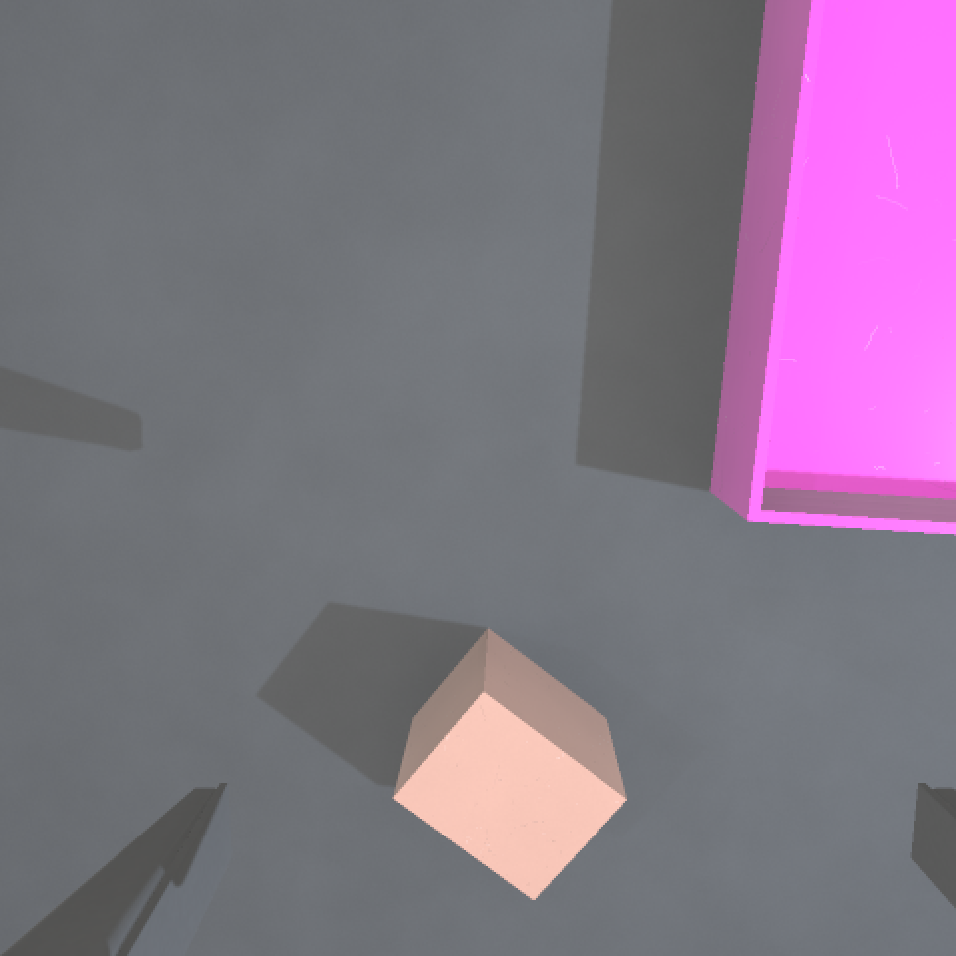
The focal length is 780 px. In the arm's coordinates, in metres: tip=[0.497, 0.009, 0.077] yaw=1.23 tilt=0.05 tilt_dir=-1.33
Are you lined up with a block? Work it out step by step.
Block: pixel (510, 765)
Going straight down, the gripper lands at: (535, 534)
Error right in the picture: about -0.007 m
Error up in the picture: about -0.051 m
Picture right, in the arm's axes = (cos(yaw), sin(yaw)) = (cos(1.23), sin(1.23)) = (0.334, 0.942)
Picture up, in the arm's axes = (-sin(yaw), cos(yaw)) = (-0.942, 0.334)
Move = error right * picture right + error up * picture up = -0.007 * (0.334, 0.942) + (-0.051) * (-0.942, 0.334) = (0.046, -0.024) m
Target = tip + move = (0.497, 0.009) + (0.046, -0.024) = (0.543, -0.015) m
Length of the move = sqrt(0.046^2 + (-0.024)^2) = 0.052 m
Lined up (within 0.02 m)? 0.052 >= 0.02, so no
